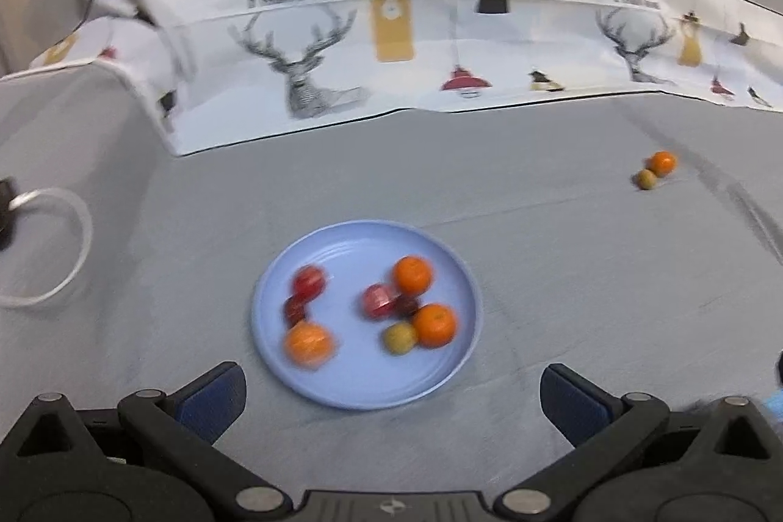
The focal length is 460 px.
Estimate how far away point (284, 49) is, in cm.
62.7
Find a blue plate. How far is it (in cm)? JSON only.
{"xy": [453, 270], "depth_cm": 42.6}
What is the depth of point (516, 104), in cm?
65.0
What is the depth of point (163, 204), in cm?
48.3
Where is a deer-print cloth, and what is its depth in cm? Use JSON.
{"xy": [410, 50], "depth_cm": 67.1}
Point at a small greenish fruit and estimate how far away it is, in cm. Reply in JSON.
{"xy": [646, 179], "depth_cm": 53.8}
